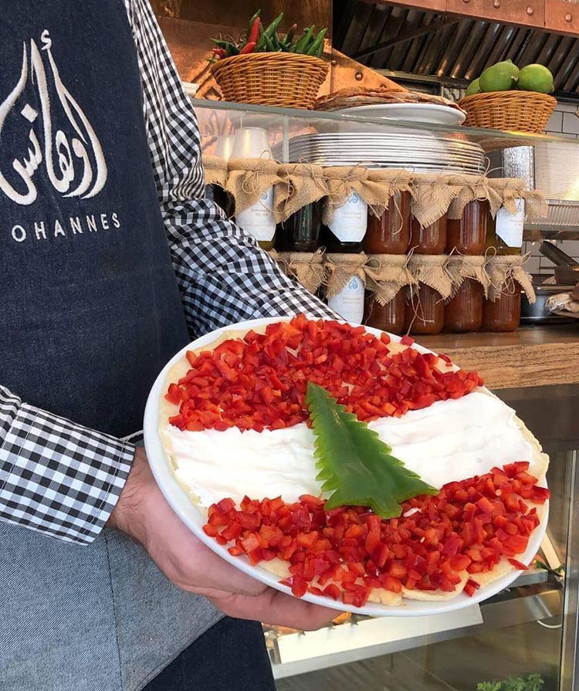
<question>Compare the depth of the wicker basket at (270, 79) and the glass jar at (347, 227). Which is farther? Answer in a sentence.</question>
<answer>That would be the wicker basket.</answer>
<question>Measure longest side of the jar with burlap cover at (387, 292). Answer in centimetres. Tell me briefly.</question>
<answer>close to 13cm</answer>
<question>wondering how long the wicker basket at (270, 79) is
Answer in centimetres. Tell me briefly.</question>
<answer>Roughly 25cm.</answer>
<question>Depth of the burlap fabric wrap at (341, 187) from the viewer (centimetres)? Answer in a sentence.</question>
<answer>It's roughly 179cm from the lens.</answer>
